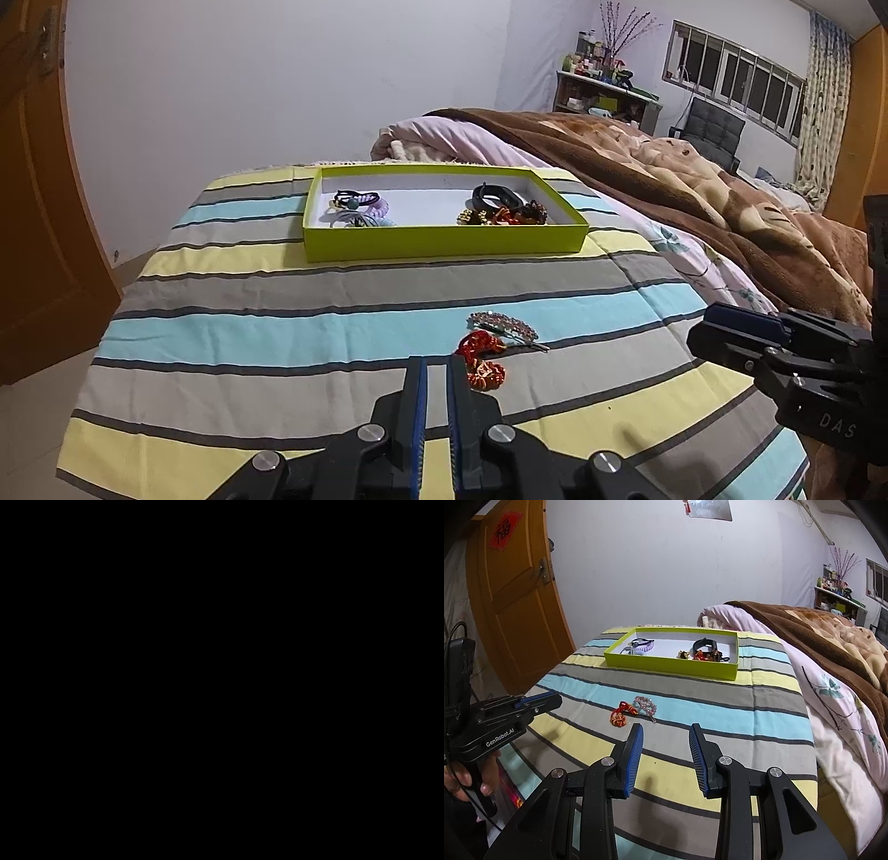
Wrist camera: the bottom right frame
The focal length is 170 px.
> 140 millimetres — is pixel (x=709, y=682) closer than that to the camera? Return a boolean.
false
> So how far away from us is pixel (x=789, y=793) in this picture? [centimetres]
The camera sees pixel (x=789, y=793) at a depth of 4.9 centimetres.
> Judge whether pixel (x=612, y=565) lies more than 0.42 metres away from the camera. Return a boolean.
true
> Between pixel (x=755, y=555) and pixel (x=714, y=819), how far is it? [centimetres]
Pixel (x=755, y=555) lies at a distance from pixel (x=714, y=819) of about 182.6 centimetres.
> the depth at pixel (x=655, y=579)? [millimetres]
In this image, the depth of pixel (x=655, y=579) is roughly 1155 millimetres.
